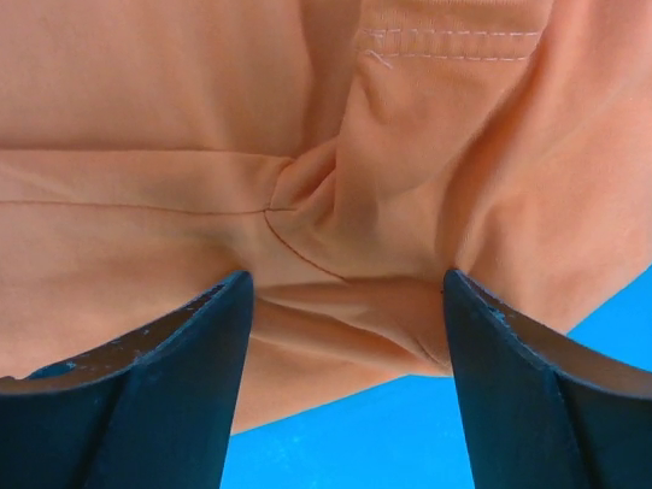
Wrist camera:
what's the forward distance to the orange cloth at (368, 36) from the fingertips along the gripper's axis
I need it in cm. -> 3.1 centimeters.
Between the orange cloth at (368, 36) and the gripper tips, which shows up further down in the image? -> The gripper tips.
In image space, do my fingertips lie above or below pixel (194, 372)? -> Above.
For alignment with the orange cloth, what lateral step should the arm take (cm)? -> Right by 0.6 centimeters.
